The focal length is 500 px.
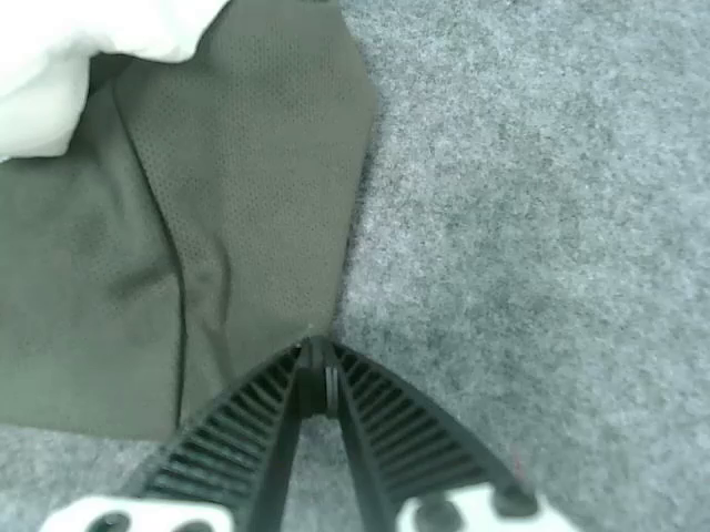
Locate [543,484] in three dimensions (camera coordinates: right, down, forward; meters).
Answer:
(0.056, 0.065, 0.149)

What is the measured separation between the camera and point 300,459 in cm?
14.6

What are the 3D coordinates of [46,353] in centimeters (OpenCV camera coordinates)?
(-7.4, 2.1, 12.1)

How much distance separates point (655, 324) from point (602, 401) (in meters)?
0.033

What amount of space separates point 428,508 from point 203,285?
8.4cm

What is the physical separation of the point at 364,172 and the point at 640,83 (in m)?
0.116

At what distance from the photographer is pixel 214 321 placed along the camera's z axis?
0.436 feet

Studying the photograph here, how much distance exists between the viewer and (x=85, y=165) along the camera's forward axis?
0.123 metres

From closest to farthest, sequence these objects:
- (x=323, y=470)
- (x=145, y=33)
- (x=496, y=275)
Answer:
1. (x=145, y=33)
2. (x=323, y=470)
3. (x=496, y=275)

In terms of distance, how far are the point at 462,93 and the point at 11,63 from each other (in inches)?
5.62

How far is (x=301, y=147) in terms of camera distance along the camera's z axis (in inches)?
5.54

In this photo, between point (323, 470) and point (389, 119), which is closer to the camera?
point (323, 470)

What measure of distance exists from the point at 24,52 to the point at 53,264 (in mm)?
48

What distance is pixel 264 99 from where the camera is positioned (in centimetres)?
13.5

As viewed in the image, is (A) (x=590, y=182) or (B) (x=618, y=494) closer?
(B) (x=618, y=494)

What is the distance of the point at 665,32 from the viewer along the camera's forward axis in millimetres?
205

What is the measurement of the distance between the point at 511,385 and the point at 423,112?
0.101 meters

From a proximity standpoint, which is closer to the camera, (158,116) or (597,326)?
(158,116)

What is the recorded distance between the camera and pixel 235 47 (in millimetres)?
133

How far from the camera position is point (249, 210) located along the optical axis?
13.7 centimetres

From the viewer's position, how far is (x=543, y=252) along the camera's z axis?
0.171 metres

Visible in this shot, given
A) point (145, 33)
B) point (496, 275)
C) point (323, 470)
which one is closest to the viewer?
point (145, 33)

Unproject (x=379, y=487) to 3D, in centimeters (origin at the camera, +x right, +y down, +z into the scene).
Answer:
(0.4, 3.5, 7.9)
